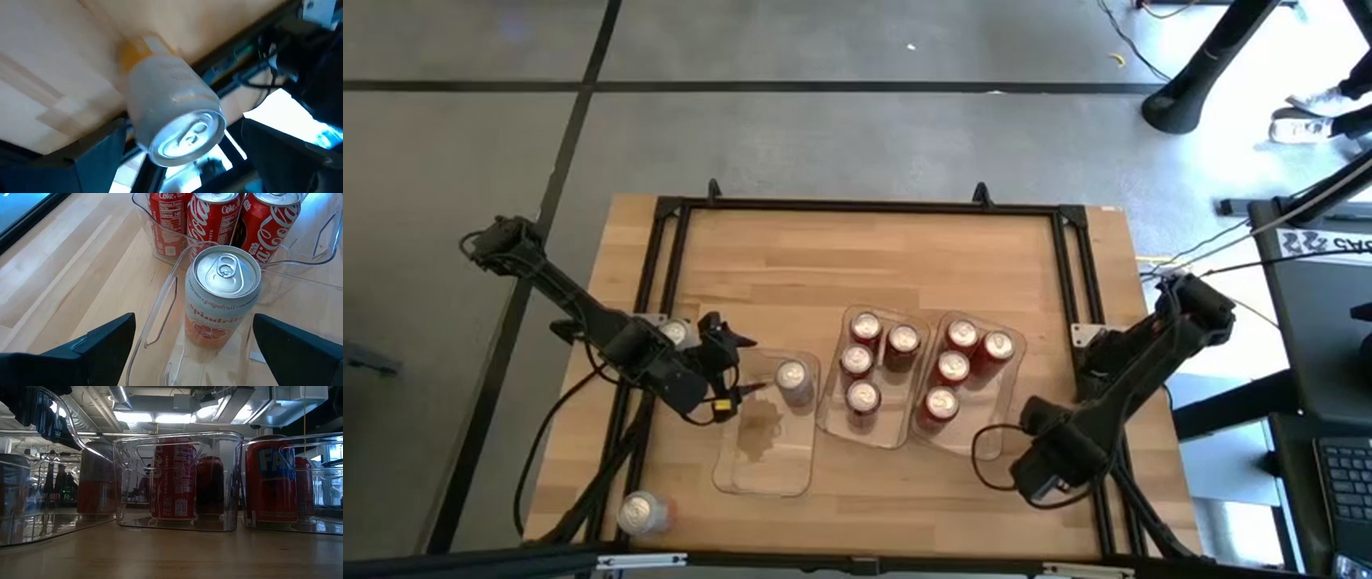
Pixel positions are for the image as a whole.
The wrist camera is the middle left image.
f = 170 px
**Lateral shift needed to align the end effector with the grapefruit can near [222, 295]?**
right by 2.7 cm

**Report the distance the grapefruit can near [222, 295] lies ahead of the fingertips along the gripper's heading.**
2.5 cm

